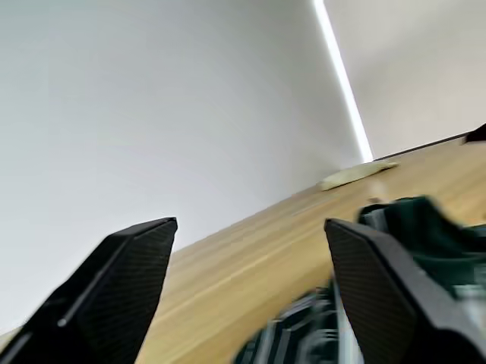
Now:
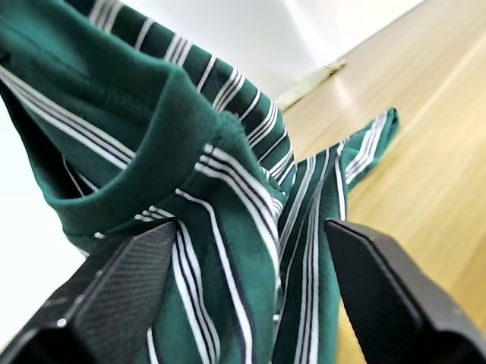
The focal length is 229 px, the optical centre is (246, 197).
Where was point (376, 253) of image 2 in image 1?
on the gripper
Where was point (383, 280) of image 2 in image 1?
on the gripper
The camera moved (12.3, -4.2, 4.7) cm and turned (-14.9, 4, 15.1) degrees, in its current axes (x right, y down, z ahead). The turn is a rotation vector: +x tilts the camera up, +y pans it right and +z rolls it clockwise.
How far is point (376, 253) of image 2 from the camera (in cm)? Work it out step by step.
Match in image 1: it moves with the camera, so can't triangulate
Estimated depth ≈ 6.6 cm
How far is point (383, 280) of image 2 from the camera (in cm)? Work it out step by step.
Match in image 1: it moves with the camera, so can't triangulate
Estimated depth ≈ 6.0 cm
